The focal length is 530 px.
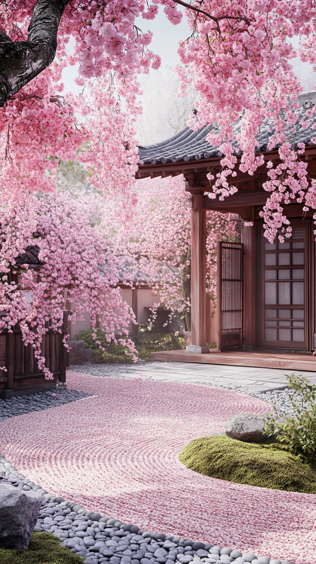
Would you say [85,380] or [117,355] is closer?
[85,380]

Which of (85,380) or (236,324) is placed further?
(236,324)

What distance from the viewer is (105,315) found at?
22.0ft

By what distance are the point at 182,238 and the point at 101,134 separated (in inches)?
309

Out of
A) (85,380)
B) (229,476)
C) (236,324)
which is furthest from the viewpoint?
(236,324)

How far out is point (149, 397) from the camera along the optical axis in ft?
22.1

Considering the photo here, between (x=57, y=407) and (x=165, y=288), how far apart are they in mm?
7288

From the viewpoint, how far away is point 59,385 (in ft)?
24.4

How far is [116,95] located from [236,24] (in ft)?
5.17

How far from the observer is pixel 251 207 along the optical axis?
11.0m

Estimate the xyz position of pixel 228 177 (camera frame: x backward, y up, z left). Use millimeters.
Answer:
(-9602, 1873, -1262)

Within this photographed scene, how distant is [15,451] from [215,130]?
8241 mm

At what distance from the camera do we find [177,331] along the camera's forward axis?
13.7m

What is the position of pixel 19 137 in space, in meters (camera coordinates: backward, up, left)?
(-4.17, 1.13, 1.08)

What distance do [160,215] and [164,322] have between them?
3.09 meters

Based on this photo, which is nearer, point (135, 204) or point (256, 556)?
point (256, 556)

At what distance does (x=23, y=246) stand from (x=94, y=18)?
134 inches

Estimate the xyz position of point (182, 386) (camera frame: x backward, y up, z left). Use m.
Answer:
(-7.57, -1.47, -0.35)

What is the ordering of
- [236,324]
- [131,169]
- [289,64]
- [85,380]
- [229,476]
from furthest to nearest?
1. [236,324]
2. [85,380]
3. [131,169]
4. [289,64]
5. [229,476]

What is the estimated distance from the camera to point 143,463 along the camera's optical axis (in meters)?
4.01

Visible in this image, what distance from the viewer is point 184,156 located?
8922 millimetres

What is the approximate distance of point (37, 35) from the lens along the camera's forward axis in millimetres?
2486

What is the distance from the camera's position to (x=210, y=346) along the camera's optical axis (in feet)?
40.2
